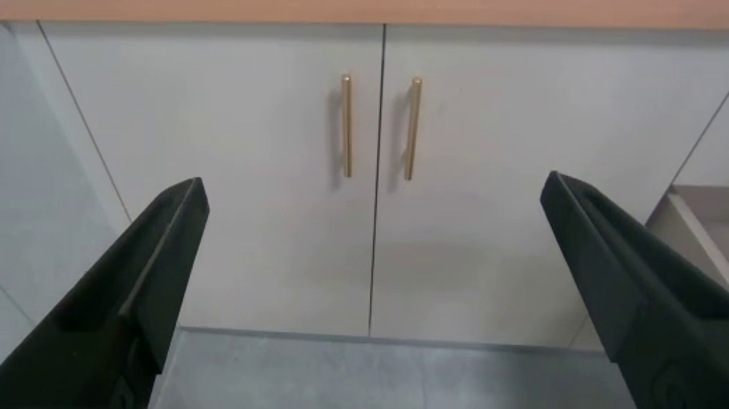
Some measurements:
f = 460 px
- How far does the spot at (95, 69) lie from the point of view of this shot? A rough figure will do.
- 522 mm.
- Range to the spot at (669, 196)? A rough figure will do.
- 666 mm.
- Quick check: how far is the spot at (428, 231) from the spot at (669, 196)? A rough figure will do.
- 346 mm.
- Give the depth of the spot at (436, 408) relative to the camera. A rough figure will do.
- 944 mm.
